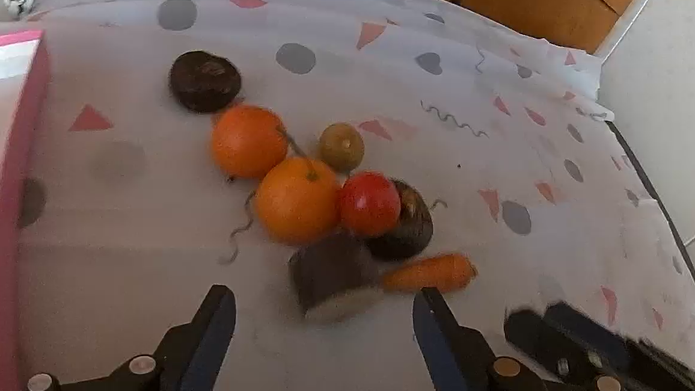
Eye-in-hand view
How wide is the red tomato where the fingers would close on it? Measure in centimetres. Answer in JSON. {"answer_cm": 2.8}
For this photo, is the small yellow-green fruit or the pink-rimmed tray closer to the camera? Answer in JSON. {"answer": "pink-rimmed tray"}
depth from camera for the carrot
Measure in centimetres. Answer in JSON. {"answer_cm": 17.4}
